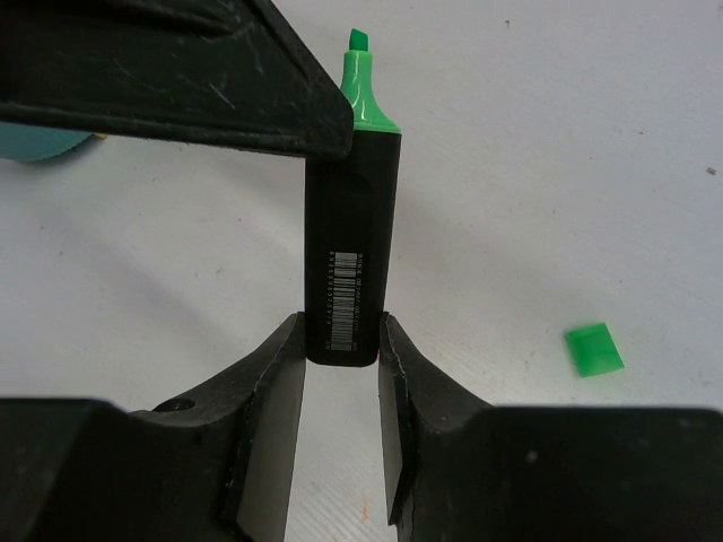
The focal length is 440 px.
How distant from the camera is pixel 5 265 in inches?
14.57

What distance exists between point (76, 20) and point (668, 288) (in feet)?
1.132

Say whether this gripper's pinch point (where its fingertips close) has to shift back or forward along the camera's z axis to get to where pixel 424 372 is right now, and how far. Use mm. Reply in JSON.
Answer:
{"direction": "back", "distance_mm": 53}

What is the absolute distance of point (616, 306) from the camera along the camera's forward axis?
29.9 cm

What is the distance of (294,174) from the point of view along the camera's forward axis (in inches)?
14.38

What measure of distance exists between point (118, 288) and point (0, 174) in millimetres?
182

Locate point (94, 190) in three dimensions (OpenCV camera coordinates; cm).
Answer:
(-23.5, -7.7, 38.5)

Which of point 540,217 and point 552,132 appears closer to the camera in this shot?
point 540,217

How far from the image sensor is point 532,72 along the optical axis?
371mm

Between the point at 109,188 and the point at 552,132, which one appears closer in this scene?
the point at 552,132

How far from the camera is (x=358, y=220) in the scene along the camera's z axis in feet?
0.423

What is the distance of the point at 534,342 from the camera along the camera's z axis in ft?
0.978

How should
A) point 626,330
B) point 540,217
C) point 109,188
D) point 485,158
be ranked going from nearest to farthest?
point 626,330 → point 540,217 → point 485,158 → point 109,188

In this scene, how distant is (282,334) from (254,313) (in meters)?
0.213

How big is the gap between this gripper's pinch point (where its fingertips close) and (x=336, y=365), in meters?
0.013

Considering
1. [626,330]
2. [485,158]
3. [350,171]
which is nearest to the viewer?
[350,171]

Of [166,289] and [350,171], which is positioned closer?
[350,171]

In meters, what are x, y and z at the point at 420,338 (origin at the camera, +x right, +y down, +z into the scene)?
(0.041, 0.042, 0.308)

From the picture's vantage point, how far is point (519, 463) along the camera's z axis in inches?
1.25

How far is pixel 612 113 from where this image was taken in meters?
0.349

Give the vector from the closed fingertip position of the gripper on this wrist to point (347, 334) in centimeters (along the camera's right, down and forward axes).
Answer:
(0.2, 0.1, -0.9)

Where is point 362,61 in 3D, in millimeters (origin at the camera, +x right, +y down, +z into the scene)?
(0, -59, 120)

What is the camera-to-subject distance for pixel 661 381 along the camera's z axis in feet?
0.920

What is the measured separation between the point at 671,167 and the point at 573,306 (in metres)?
0.137

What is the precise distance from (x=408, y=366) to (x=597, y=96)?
1.166 ft

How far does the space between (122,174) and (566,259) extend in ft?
1.222

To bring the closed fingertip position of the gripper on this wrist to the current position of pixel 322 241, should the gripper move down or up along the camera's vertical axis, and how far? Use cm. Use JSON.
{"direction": "up", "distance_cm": 2.7}
